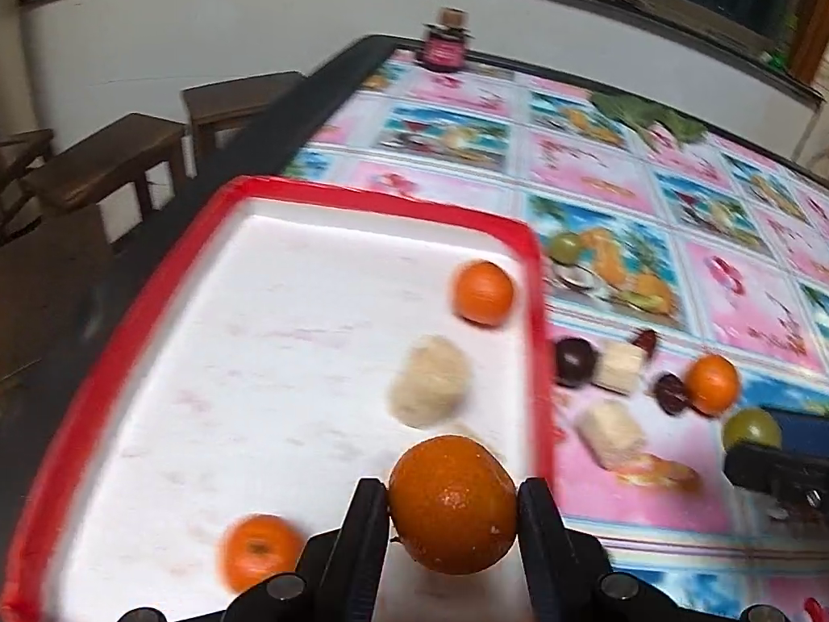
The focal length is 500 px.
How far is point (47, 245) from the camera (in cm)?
64.9
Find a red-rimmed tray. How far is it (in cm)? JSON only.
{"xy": [72, 448], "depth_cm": 16.7}
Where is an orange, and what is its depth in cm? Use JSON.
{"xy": [451, 516], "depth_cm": 11.0}
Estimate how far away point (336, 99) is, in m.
0.48
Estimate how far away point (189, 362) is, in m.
0.23
